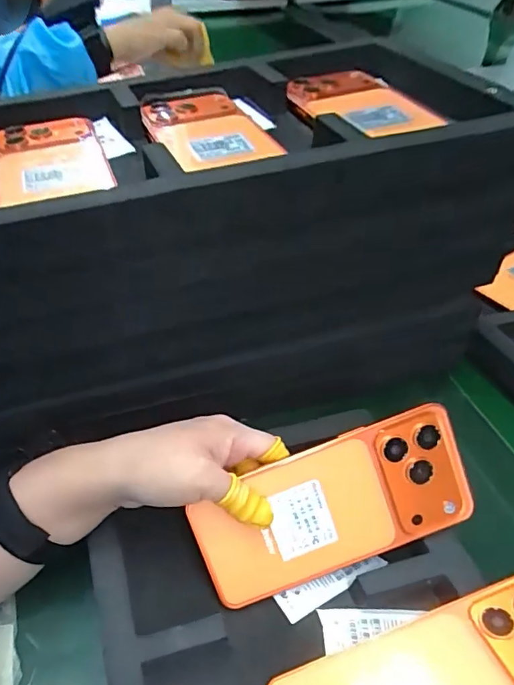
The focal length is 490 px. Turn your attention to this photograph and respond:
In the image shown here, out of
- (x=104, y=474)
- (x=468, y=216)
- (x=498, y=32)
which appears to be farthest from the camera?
(x=498, y=32)

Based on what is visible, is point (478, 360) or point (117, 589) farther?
point (478, 360)

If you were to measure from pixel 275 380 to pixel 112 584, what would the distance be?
0.641 ft

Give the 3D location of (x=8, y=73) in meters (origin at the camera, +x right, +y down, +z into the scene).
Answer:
(-0.300, -0.309, 0.630)

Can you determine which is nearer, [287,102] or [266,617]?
[266,617]

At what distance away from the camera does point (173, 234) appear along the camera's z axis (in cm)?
30.0

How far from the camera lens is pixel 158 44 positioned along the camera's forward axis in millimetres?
663

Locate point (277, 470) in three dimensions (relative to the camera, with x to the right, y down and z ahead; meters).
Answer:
(0.011, 0.078, 0.283)

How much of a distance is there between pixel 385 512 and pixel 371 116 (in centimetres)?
28.0

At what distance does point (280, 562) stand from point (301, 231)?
0.204 meters

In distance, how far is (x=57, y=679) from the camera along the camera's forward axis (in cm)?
24.8

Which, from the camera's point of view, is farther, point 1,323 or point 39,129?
point 39,129

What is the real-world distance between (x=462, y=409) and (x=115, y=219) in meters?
0.300

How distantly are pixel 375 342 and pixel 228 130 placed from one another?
187 millimetres

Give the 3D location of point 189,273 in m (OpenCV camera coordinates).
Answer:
(-0.043, -0.038, 0.317)

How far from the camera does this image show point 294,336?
37.5cm

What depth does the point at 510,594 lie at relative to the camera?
0.853ft

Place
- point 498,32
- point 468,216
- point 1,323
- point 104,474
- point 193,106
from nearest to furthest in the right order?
point 104,474
point 1,323
point 468,216
point 193,106
point 498,32

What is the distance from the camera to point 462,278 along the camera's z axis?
0.427 meters

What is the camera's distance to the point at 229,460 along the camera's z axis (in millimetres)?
281

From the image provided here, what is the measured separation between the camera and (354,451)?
292 mm

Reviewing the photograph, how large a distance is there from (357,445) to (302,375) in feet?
0.363

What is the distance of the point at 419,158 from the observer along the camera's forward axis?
33.5cm
